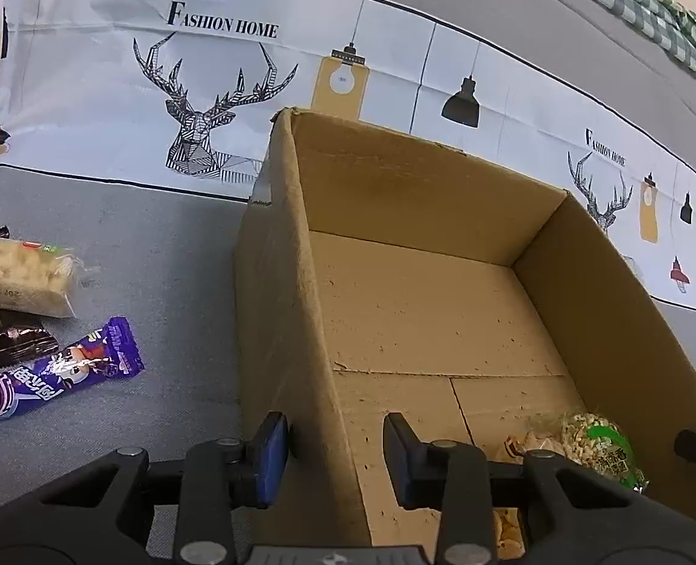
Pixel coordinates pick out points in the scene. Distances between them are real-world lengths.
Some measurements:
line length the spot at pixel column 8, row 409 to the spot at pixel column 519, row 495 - 25 cm.
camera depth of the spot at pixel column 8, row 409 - 19 cm.
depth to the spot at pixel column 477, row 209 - 38 cm.
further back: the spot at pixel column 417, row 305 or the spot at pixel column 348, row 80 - The spot at pixel column 348, row 80.
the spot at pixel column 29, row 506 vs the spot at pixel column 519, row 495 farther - The spot at pixel column 519, row 495.
